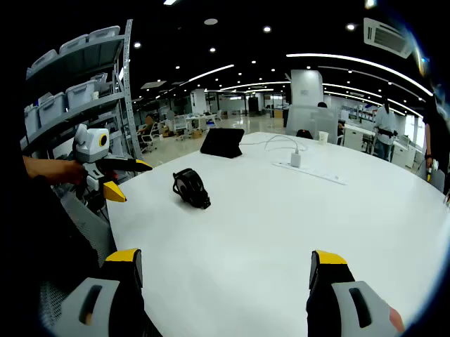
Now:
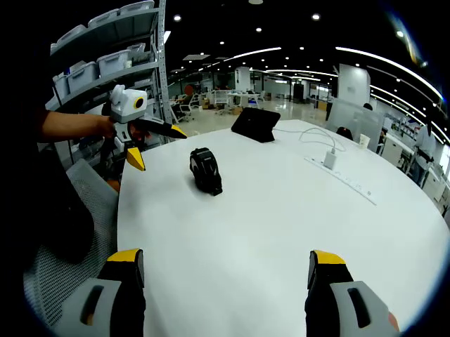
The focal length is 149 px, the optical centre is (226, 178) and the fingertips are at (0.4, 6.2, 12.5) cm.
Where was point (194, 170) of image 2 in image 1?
[181, 190]
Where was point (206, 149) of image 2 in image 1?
[189, 169]
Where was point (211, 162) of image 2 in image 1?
[197, 179]
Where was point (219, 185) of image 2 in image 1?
[207, 199]
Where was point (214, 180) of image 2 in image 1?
[201, 196]
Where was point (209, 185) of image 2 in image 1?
[198, 201]
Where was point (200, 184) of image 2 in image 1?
[189, 201]
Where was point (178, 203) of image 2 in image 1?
[172, 221]
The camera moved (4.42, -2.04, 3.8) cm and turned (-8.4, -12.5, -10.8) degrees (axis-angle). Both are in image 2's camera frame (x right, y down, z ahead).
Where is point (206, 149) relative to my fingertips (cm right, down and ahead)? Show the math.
Match in image 1: (189, 169)
Lens distortion: small
Without the rotation = (189, 169) rotated by (8.4, 12.5, 10.8) degrees = (226, 144)
Disparity in x = 226 - 206 = 20 px
Pixels from centre = 226 - 226 = 0 px
Depth = (focal length × move right - pixels from centre × move ahead) / disparity = (149 × 4.42 - 0 × 3.8) / 20 = (658.58 - 0) / 20 = 658.58 / 20 = 32.9 cm
Right of the camera ≈ -4.6 cm
Down from the camera ≈ -6.4 cm
Offset = (right, down, depth) - fingertips = (-4.6, -6.4, 32.9) - (0.4, 6.2, 12.5) = (-5.0, -12.6, 20.4) cm
Between the fingers? no
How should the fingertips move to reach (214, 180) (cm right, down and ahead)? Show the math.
Match in image 1: (201, 196)
Lens distortion: small
Without the rotation = (201, 196) rotated by (8.4, 12.5, 10.8) degrees = (233, 172)
Disparity in x = 233 - 214 = 19 px
Pixels from centre = 233 - 226 = 7 px
Depth = (focal length × move right - pixels from centre × move ahead) / disparity = (149 × 4.42 - 7 × 3.8) / 19 = (658.58 - 26.6) / 19 = 631.98 / 19 = 33.3 cm
Right of the camera ≈ -2.8 cm
Down from the camera ≈ 0.6 cm
Offset = (right, down, depth) - fingertips = (-2.8, 0.6, 33.3) - (0.4, 6.2, 12.5) = (-3.2, -5.6, 20.8) cm
Between the fingers? no
